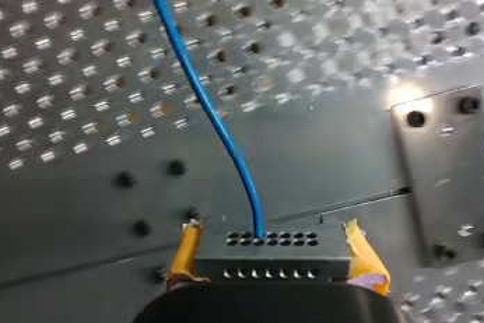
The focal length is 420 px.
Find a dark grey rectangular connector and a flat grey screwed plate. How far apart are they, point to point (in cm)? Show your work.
Dark grey rectangular connector: pixel (273, 246), depth ≈ 11.4 cm
Flat grey screwed plate: pixel (451, 174), depth ≈ 24.2 cm
Gap across the image ≈ 10.7 cm
Depth gap = 24.2 - 11.4 = 12.8 cm
Total distance = sqrt(gap across the image^2 + depth gap^2) = sqrt(10.7^2 + 12.8^2) = 16.7 cm
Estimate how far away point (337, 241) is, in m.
0.116
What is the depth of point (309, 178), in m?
0.246
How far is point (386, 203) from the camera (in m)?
0.248
